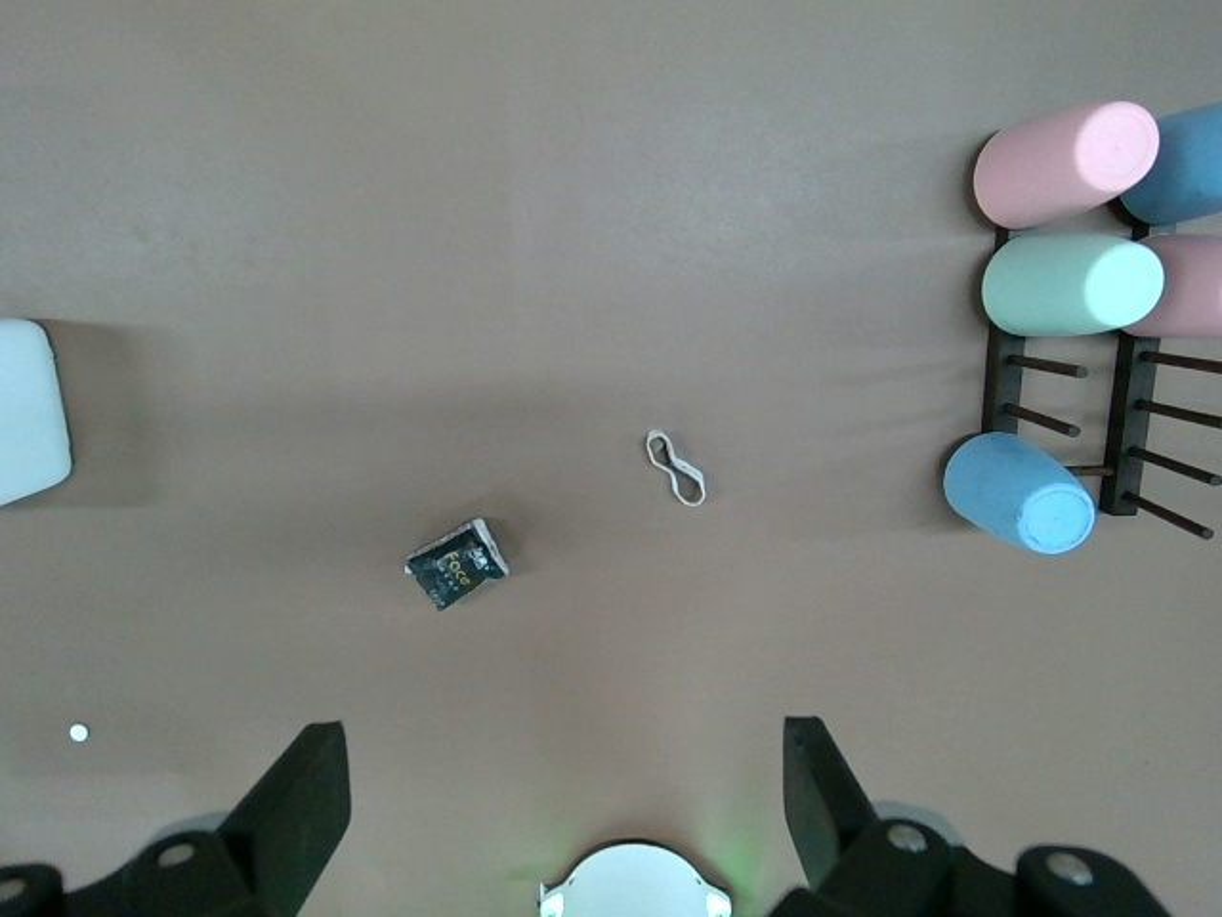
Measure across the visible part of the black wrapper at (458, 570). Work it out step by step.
Actual size ≈ 5.3 cm
Edge pixels: (441, 538), (470, 592)
Size in the image = √((470 - 441)² + (592 - 538)²) = 61 px
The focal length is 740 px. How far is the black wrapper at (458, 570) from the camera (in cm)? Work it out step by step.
Depth = focal length × actual size / size in the image = 740 × 5.3 / 61 = 64.3 cm
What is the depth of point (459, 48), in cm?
55.1
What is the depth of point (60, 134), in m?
0.575
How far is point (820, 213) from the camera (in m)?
0.571
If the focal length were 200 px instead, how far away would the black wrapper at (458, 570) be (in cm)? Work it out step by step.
Depth = focal length × actual size / size in the image = 200 × 5.3 / 61 = 17.4 cm
